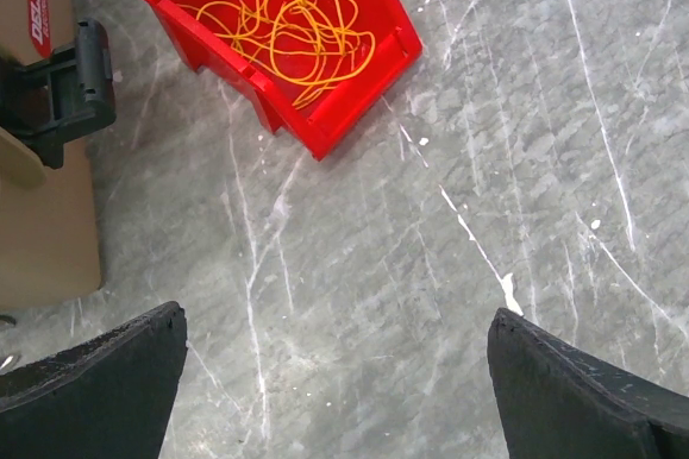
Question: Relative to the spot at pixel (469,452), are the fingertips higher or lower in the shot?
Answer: Higher

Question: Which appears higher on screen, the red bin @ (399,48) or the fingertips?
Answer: The red bin @ (399,48)

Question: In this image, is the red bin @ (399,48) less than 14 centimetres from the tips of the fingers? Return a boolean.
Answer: False

